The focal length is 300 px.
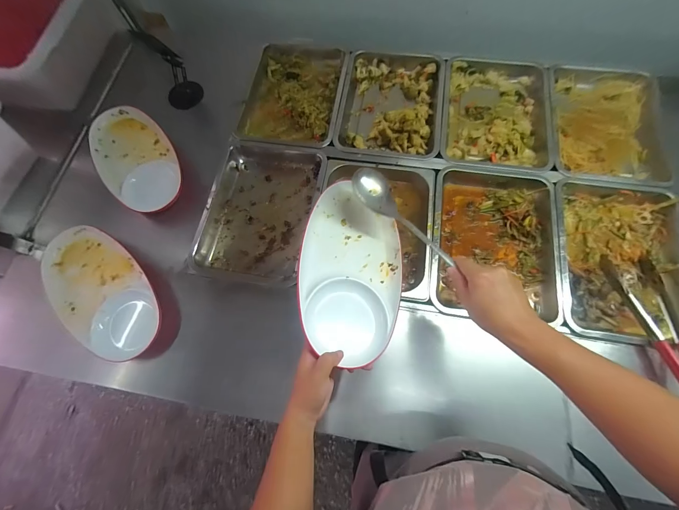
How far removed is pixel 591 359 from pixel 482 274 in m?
0.143

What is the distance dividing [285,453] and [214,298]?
0.379 m

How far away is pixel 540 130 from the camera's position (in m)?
0.760

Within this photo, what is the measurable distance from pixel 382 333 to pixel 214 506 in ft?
4.009

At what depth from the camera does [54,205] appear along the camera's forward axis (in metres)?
0.743

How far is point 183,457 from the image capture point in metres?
1.216

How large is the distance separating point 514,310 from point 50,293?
0.862m

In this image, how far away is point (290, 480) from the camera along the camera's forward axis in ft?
1.244

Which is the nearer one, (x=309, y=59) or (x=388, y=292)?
(x=388, y=292)

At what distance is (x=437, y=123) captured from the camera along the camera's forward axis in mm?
754

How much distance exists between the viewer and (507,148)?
0.738 m

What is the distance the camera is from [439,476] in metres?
0.322

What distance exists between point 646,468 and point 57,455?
6.039 ft

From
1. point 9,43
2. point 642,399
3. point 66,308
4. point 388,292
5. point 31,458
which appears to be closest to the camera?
point 642,399

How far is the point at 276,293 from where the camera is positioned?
0.693 metres

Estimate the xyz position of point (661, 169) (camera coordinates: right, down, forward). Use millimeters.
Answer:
(783, -207, 730)

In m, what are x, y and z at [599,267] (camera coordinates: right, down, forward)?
(0.563, 0.027, 0.651)

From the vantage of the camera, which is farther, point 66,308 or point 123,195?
point 123,195

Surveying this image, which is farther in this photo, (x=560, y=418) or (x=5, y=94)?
(x=5, y=94)

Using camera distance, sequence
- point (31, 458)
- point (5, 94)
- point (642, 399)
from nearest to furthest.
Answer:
point (642, 399) → point (5, 94) → point (31, 458)

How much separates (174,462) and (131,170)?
1166 mm

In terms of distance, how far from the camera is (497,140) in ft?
2.417

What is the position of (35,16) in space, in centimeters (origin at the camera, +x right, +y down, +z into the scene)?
(-89.2, -69.9, 88.1)
